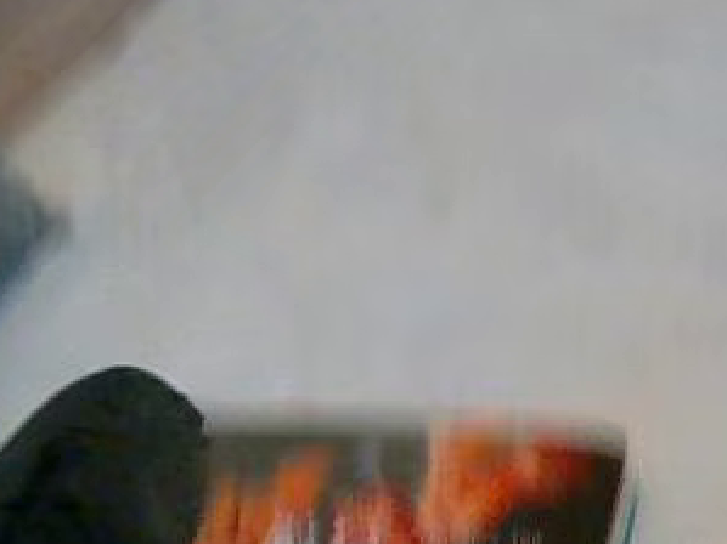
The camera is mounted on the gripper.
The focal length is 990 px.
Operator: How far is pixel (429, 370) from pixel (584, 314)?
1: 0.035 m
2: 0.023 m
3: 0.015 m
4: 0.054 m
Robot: 4: 0.054 m
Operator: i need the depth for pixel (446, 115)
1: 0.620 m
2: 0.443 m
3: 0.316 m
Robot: 2: 0.443 m
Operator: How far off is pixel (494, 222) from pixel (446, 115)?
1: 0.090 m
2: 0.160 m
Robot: 1: 0.090 m
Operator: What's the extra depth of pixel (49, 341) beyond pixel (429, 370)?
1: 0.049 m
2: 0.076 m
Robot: 2: 0.076 m
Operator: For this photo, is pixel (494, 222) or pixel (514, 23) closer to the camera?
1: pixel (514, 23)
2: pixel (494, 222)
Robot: 2: pixel (494, 222)
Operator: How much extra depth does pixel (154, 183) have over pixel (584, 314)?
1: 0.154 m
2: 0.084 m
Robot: 1: 0.154 m
